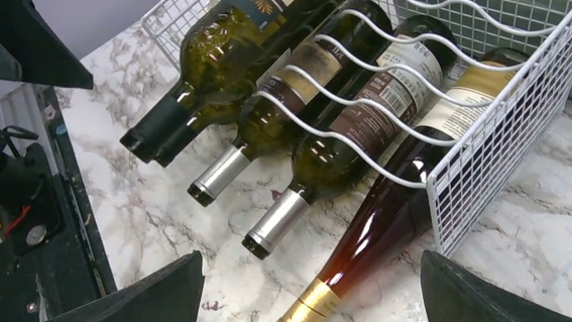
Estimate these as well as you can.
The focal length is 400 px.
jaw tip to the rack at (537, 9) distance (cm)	30.4
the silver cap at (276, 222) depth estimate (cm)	36.5
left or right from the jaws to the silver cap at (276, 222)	left
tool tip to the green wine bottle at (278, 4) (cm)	26.5
